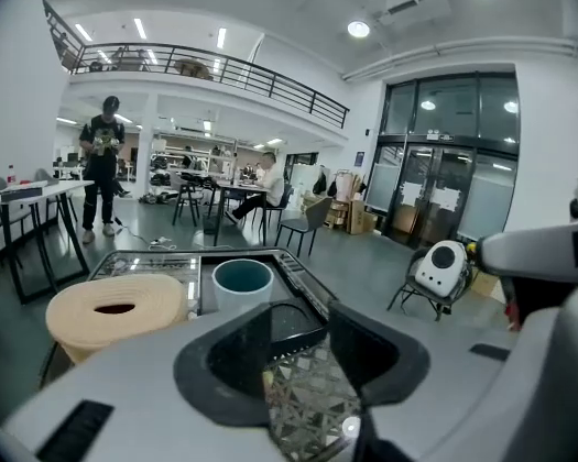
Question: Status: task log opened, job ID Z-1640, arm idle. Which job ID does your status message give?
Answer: The job ID is Z-1640.

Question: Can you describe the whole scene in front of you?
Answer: You are in a large, bright indoor workspace with white walls, a dark floor and a railed upper level. One person stands on the left and another sits at a table further back, with tall glass doors on the right. Close to your gripper are a round roll and a cup on a dark tray-like surface.

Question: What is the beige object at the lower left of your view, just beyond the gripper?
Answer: A roll of beige material

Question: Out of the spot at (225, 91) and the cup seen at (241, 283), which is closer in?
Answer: the cup seen at (241, 283)

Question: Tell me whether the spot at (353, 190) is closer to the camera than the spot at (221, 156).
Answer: no

